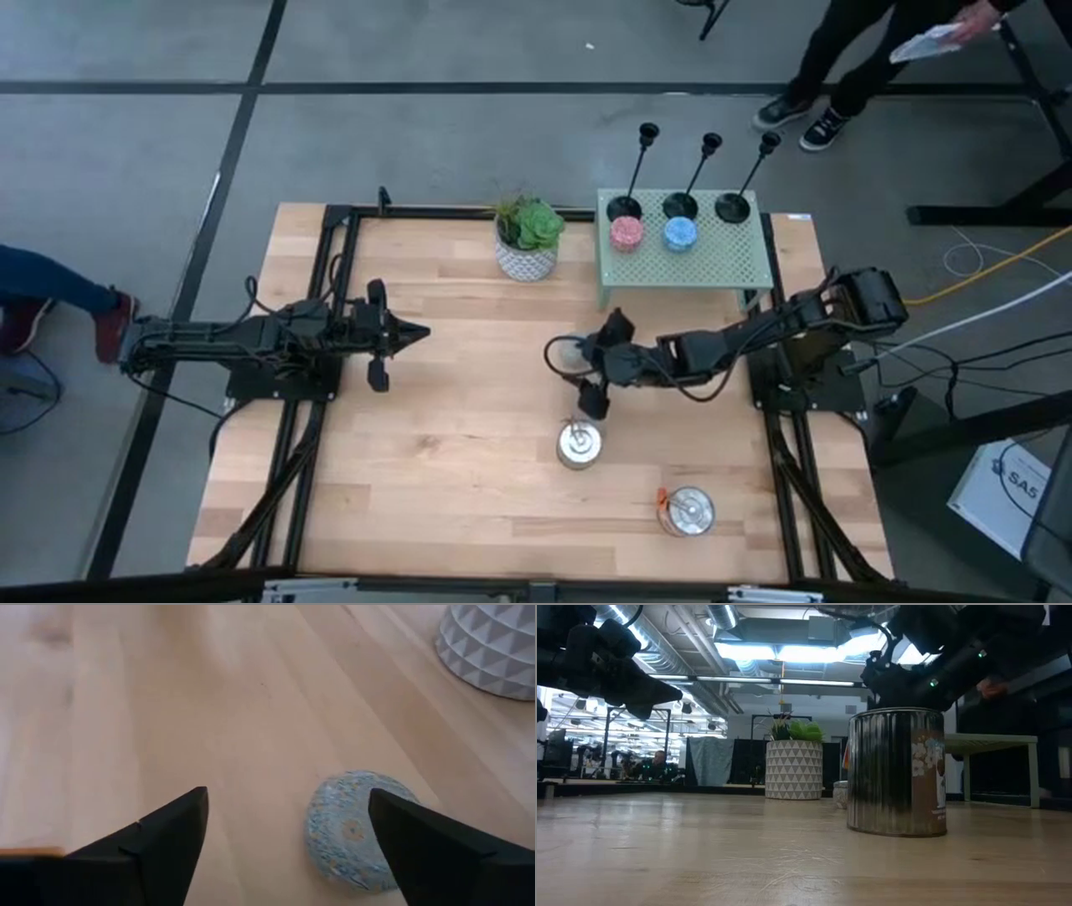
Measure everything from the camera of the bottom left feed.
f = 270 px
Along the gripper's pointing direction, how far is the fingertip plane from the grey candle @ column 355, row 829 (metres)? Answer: 0.020 metres
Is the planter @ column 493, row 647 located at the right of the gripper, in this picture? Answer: yep
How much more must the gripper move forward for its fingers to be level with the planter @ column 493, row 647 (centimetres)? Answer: 12.4 centimetres
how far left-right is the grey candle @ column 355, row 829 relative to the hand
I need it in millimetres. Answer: right by 35 millimetres
